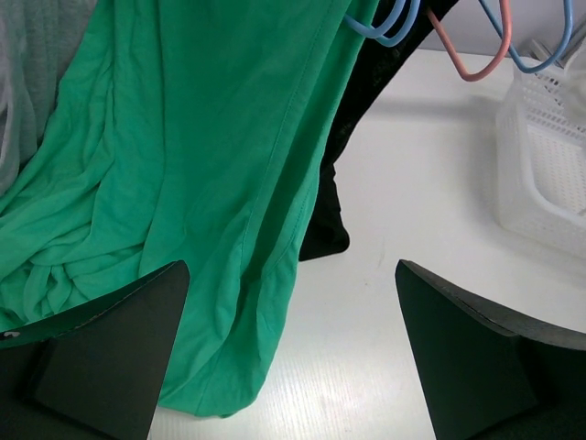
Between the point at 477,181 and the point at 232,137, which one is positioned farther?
the point at 477,181

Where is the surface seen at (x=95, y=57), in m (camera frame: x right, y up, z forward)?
(-0.206, 0.173, 0.367)

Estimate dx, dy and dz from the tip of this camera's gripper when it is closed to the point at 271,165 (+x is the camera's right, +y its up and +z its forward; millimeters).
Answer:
(-13, 55, 80)

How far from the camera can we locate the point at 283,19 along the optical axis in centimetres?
19.8

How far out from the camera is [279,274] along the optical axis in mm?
272

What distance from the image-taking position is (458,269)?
19.36 inches

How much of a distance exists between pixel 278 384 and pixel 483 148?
53.5cm

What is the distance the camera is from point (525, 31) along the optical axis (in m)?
0.819

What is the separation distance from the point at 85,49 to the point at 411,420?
0.517 meters

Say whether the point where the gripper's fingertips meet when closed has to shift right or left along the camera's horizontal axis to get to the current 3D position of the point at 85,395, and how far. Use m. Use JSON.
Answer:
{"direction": "left", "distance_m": 0.045}

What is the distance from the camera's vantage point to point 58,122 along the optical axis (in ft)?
1.160

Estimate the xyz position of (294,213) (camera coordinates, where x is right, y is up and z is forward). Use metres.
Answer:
(-0.001, 0.008, 0.240)

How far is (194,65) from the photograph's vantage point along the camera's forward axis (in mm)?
321

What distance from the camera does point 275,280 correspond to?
10.81 inches

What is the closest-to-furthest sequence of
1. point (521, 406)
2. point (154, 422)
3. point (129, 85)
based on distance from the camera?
point (521, 406)
point (154, 422)
point (129, 85)

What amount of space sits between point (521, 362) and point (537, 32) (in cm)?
103.6

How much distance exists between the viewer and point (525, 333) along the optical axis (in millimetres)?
75

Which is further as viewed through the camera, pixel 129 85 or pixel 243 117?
pixel 129 85

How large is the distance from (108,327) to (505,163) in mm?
621

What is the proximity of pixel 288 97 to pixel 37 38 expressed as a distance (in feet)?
0.800

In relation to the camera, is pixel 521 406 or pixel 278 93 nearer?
pixel 521 406

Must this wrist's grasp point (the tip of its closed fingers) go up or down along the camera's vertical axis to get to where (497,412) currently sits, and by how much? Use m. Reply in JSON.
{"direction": "down", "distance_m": 0.023}

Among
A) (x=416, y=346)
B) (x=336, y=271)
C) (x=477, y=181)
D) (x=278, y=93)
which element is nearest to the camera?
(x=416, y=346)

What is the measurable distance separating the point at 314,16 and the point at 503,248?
485 mm

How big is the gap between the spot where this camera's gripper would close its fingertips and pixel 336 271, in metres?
0.307

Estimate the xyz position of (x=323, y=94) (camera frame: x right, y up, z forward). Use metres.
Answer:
(0.015, 0.069, 0.190)

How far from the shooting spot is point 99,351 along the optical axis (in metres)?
0.083
